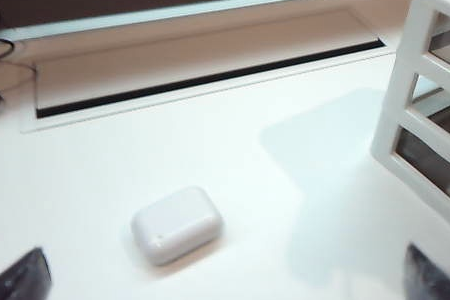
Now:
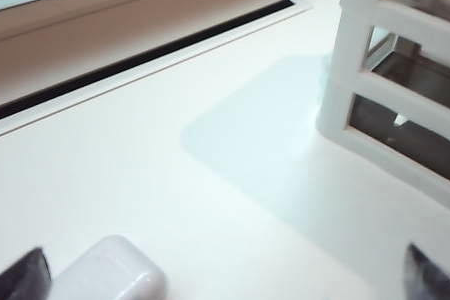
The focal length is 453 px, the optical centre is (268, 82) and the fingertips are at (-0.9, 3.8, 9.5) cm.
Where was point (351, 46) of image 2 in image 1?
[400, 86]
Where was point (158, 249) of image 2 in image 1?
[223, 205]
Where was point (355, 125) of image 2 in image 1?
[399, 152]
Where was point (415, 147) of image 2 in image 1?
[442, 178]
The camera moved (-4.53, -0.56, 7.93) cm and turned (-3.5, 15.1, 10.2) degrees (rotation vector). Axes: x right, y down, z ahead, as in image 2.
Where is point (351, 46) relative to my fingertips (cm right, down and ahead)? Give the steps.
Match in image 1: (400, 86)
Lens distortion: small
Without the rotation = (400, 86) rotated by (3.5, -15.1, -10.2) degrees = (274, 46)
Disparity in x = 274 − 351 = -77 px
Pixels from centre = 274 − 268 = 6 px
Depth = (focal length × move right − pixels from centre × move ahead) ÷ disparity = (453 × (-4.53) − 6 × 7.93) ÷ (-77) = (-2052.09 − 47.58) ÷ (-77) = -2099.67 ÷ (-77) = 27.3 cm
Right of the camera = (x − centre x) × depth ÷ focal length = (351 − 268) × 27.3 ÷ 453 = 5.0 cm
Down from the camera = (y − centre y) × depth ÷ focal length = (46 − 82) × 27.3 ÷ 453 = -2.2 cm
From the fingertips = (right, down, depth) − fingertips = (5.0, -2.2, 27.3) − (-0.9, 3.8, 9.5) = (5.9, -6.0, 17.8) cm
Between the fingers? no
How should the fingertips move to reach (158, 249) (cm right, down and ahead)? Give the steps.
Match in image 1: (223, 205)
Lens distortion: small
Without the rotation = (223, 205) rotated by (3.5, -15.1, -10.2) degrees = (120, 199)
Disparity in y = 199 − 249 = -50 px
Pixels from centre = 199 − 82 = 117 px
Depth = (focal length × move down − pixels from centre × move ahead) ÷ disparity = (453 × (-0.56) − 117 × 7.93) ÷ (-50) = (-253.68 − 927.81) ÷ (-50) = -1181.49 ÷ (-50) = 23.6 cm
Right of the camera = (x − centre x) × depth ÷ focal length = (158 − 268) × 23.6 ÷ 453 = -5.7 cm
Down from the camera = (y − centre y) × depth ÷ focal length = (249 − 82) × 23.6 ÷ 453 = 8.7 cm
From the fingertips = (right, down, depth) − fingertips = (-5.7, 8.7, 23.6) − (-0.9, 3.8, 9.5) = (-4.8, 4.9, 14.1) cm
Between the fingers? no
